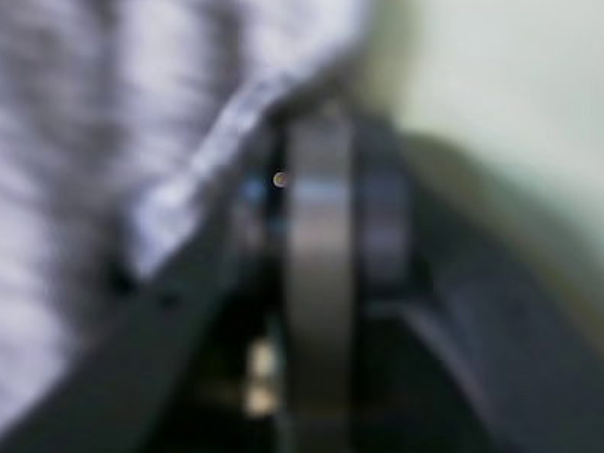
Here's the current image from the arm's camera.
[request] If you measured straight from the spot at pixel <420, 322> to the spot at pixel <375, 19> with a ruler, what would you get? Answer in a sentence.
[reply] Between the spot at pixel <420, 322> and the spot at pixel <375, 19>, the distance is 0.065 meters.
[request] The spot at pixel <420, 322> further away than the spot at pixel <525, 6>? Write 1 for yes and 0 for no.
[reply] 0
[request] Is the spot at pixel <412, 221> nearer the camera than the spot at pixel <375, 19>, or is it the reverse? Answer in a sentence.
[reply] Comparing how far the spot at pixel <412, 221> and the spot at pixel <375, 19> are from the camera, the nearer is the spot at pixel <412, 221>.
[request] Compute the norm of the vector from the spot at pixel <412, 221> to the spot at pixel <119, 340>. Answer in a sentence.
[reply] The distance separating the spot at pixel <412, 221> and the spot at pixel <119, 340> is roughly 0.035 meters.
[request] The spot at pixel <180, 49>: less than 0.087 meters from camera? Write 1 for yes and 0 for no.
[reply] 0
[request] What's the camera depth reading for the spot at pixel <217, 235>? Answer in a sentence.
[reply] The distance from the camera to the spot at pixel <217, 235> comes out to 0.096 meters.
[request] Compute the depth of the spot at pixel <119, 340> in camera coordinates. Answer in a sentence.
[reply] The picture puts the spot at pixel <119, 340> at a depth of 0.079 meters.
